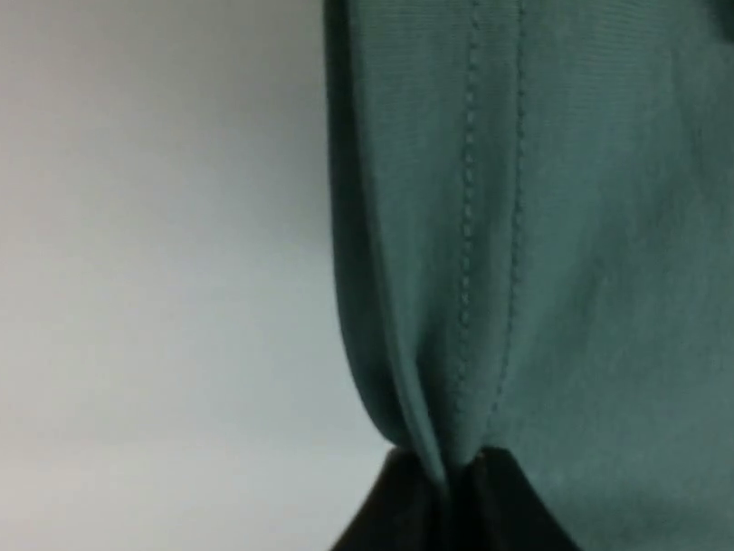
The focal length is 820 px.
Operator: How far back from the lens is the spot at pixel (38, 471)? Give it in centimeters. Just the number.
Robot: 19
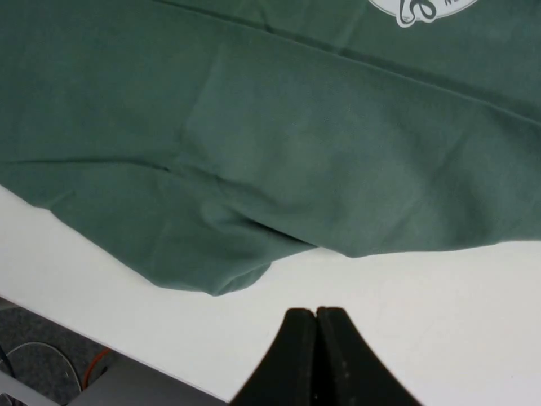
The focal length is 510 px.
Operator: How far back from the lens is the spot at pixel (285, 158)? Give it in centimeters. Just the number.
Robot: 29
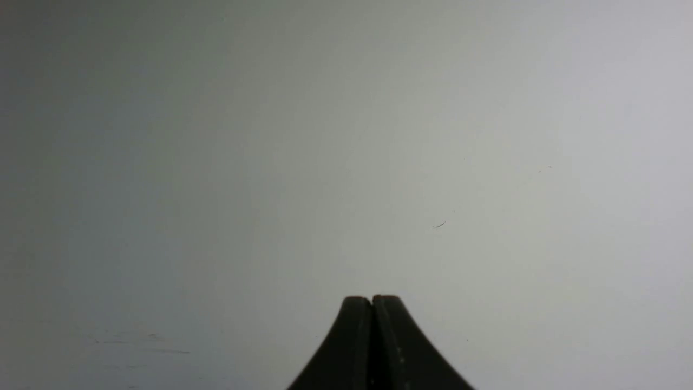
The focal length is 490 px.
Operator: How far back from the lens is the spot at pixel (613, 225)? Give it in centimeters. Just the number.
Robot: 33
